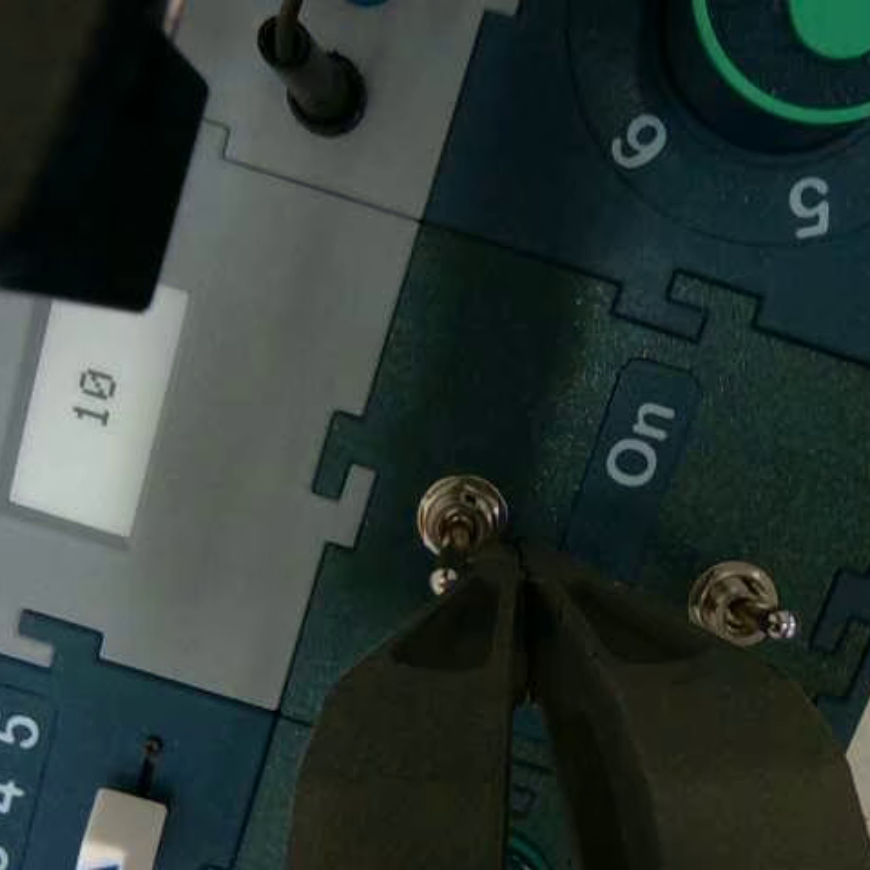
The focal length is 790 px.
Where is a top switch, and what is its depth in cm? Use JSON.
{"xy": [459, 517], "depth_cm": 14.7}
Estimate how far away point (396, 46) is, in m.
0.135
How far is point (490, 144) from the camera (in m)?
0.137
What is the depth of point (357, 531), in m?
0.149
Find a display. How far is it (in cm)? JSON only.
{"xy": [96, 414], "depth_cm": 14.7}
